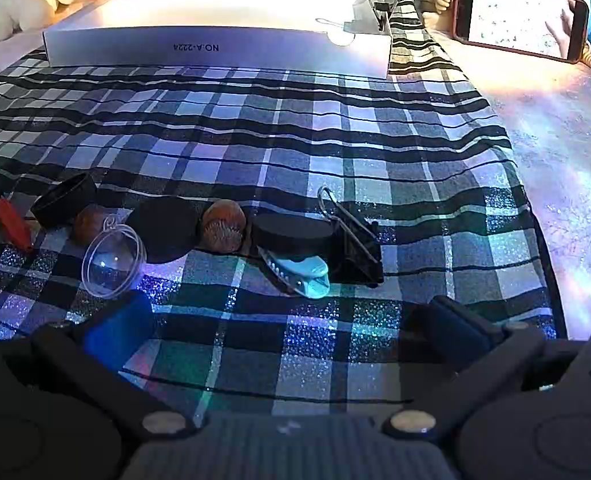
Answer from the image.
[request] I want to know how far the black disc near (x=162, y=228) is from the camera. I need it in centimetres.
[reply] 17.7 cm
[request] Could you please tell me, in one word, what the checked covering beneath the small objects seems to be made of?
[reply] Fabric
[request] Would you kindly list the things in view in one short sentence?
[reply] There are brown walnut-like objects, round black pieces, a clear ring-shaped item, a shiny teal item, a binder clip, a red item, a pale box and a phone on or around a plaid cloth.
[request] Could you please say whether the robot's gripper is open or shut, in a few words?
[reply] It is open.
